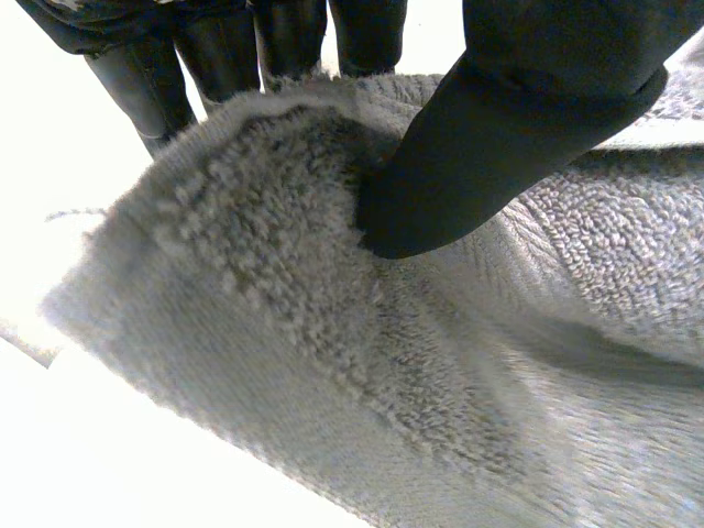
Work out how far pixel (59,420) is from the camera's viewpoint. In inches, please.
18.5 inches
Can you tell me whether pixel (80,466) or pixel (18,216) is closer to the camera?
pixel (80,466)
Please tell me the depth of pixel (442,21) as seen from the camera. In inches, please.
28.8 inches
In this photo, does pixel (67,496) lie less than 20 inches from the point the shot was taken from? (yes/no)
yes
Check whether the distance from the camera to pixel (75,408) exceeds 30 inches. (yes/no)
no
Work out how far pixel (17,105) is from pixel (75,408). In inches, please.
14.2 inches
